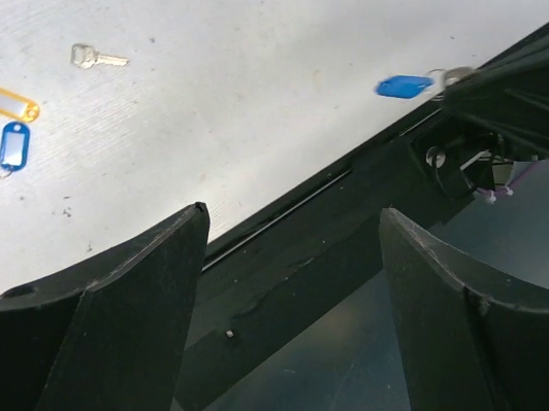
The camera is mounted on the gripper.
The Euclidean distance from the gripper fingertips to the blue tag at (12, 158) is 368 millimetres.
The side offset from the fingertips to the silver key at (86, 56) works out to 221 millimetres left.
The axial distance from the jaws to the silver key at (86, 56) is 261 millimetres.
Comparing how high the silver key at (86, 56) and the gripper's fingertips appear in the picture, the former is higher.
